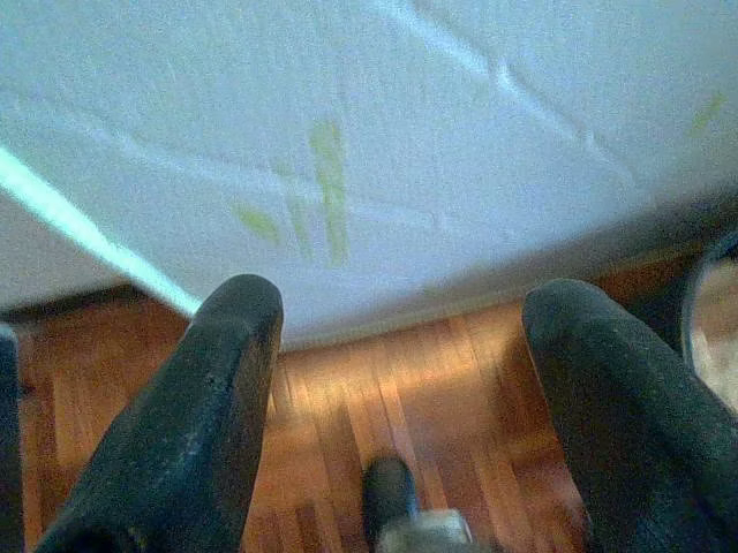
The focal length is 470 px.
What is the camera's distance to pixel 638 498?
0.065 metres

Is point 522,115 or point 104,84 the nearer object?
point 104,84

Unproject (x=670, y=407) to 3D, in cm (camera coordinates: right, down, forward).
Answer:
(3.9, 1.8, 6.1)

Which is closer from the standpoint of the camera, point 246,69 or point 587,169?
point 246,69

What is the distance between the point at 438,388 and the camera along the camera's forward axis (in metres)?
0.662

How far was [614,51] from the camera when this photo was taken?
0.675 feet

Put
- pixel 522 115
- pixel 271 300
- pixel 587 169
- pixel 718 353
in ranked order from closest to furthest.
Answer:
pixel 271 300 < pixel 522 115 < pixel 587 169 < pixel 718 353

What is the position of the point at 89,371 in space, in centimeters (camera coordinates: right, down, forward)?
(-40.7, 14.2, 67.0)

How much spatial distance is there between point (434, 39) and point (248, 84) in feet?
0.233

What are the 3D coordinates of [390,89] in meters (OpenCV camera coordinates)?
(0.008, -0.076, 0.193)

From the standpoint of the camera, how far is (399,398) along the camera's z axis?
2.152ft

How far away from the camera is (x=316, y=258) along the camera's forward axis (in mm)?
360

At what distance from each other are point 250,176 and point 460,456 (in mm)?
533

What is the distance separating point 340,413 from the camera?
65.2 centimetres

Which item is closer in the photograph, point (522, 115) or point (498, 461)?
point (522, 115)

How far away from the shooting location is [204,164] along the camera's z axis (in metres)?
0.212

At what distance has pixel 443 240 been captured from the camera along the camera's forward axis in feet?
1.281

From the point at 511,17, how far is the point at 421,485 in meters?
0.593

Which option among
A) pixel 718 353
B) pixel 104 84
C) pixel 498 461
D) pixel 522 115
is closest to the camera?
pixel 104 84

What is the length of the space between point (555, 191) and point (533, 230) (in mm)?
84

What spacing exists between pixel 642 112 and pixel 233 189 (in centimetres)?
23.4

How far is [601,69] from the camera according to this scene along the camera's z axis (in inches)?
8.52
